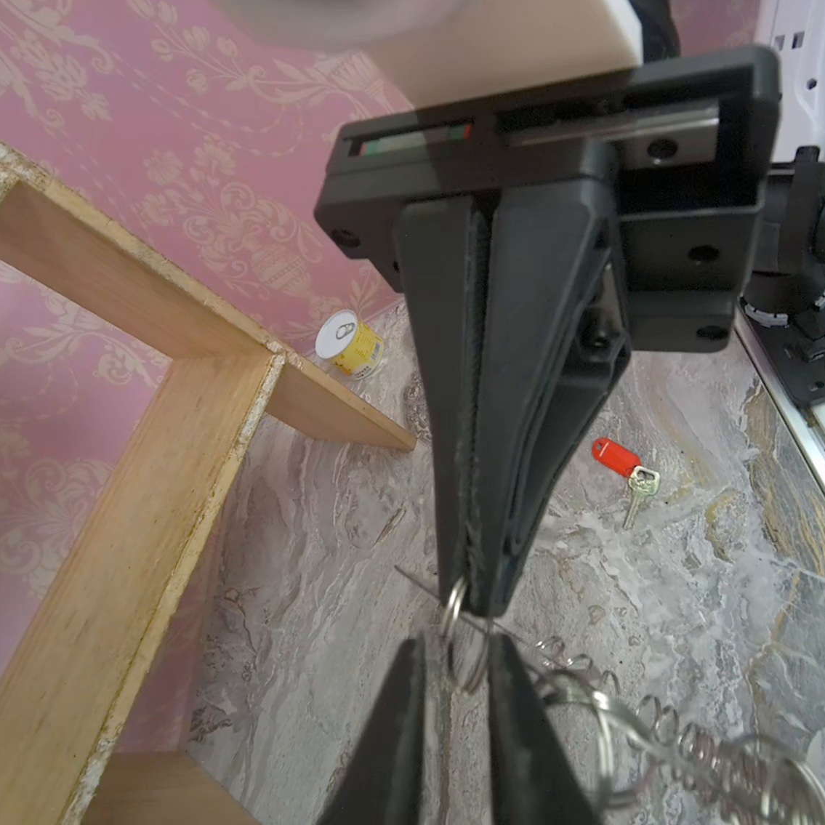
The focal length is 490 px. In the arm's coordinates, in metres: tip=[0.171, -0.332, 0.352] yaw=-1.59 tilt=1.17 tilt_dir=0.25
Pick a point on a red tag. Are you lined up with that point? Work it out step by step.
Red tag: at (611, 453)
Where the gripper would land if it went straight down: (720, 728)
Error right in the picture ≈ -0.034 m
Error up in the picture ≈ 0.199 m
Picture right, in the arm's axes = (cos(yaw), sin(yaw)) = (cos(-1.59), sin(-1.59)) = (-0.019, -1.000)
Picture up, in the arm's axes = (-sin(yaw), cos(yaw)) = (1.000, -0.019)
Move = error right × picture right + error up × picture up = -0.034 × (-0.019, -1.000) + 0.199 × (1.000, -0.019) = (0.200, 0.030) m
Goal = tip + move = (0.171, -0.332) + (0.200, 0.030) = (0.371, -0.302) m
Distance to move = √(0.200² + 0.030²) = 0.202 m
Lined up (within 0.02 m)? 0.202 ≥ 0.02, so no
